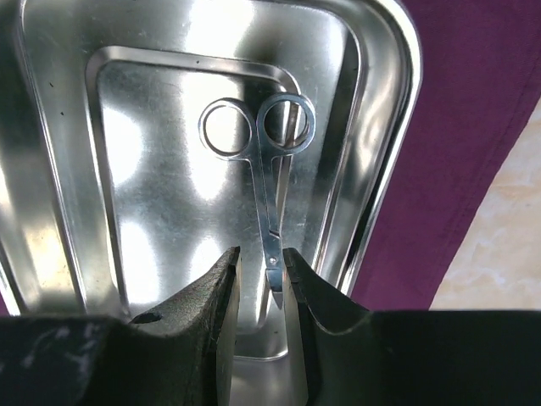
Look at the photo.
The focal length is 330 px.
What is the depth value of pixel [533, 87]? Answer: 14.0 cm
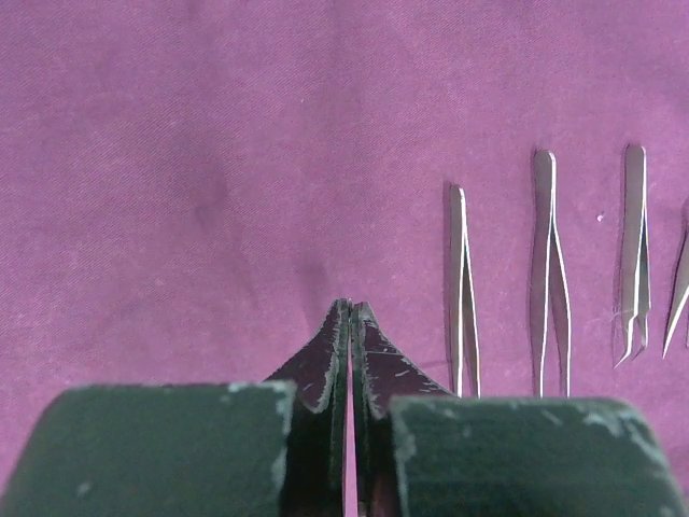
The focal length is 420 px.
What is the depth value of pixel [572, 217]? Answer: 18.9 cm
